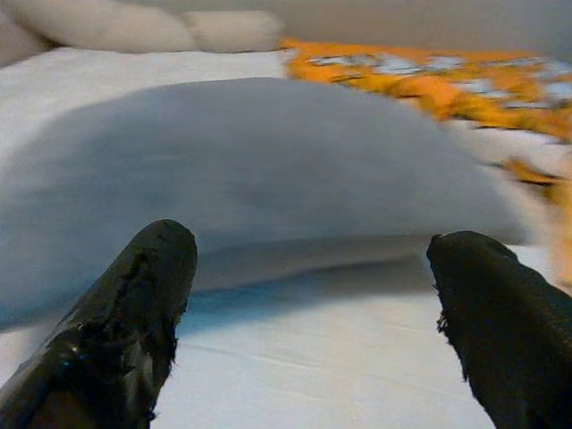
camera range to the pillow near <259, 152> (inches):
9
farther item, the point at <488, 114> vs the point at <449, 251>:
point at <488, 114>
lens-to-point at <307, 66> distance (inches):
35
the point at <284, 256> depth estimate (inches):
9
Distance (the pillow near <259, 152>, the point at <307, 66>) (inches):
29
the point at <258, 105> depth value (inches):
10
